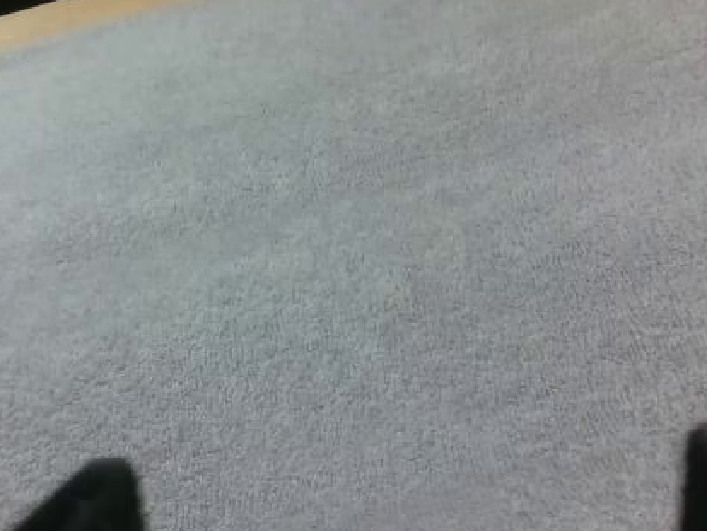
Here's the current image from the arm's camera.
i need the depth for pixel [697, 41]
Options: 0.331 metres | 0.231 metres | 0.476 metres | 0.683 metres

0.476 metres

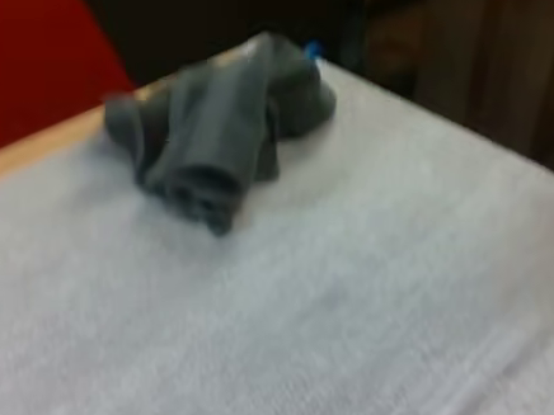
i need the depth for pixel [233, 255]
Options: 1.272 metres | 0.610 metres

0.610 metres

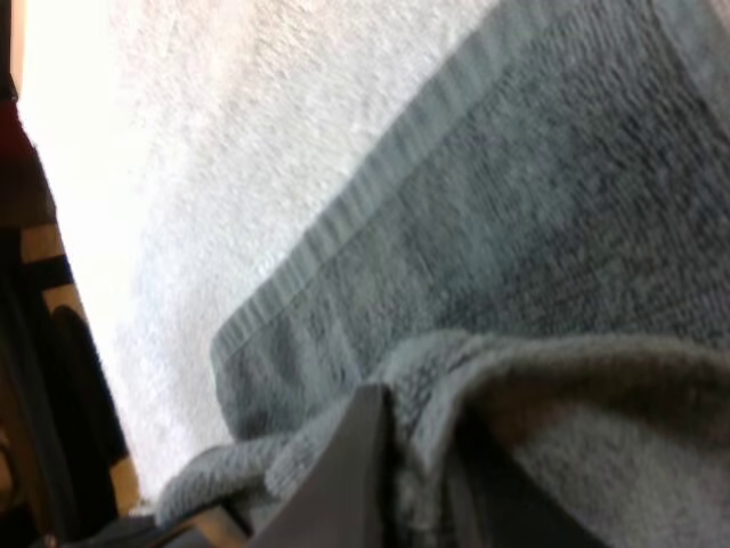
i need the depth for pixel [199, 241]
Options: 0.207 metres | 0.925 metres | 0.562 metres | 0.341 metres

0.341 metres

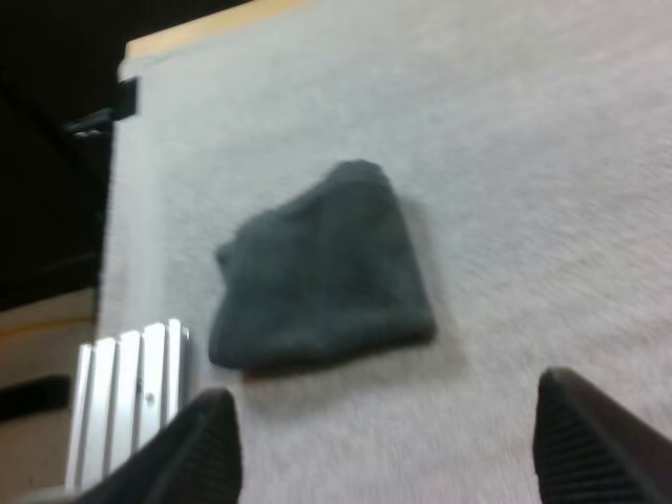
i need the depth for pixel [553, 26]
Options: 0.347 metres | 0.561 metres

0.561 metres

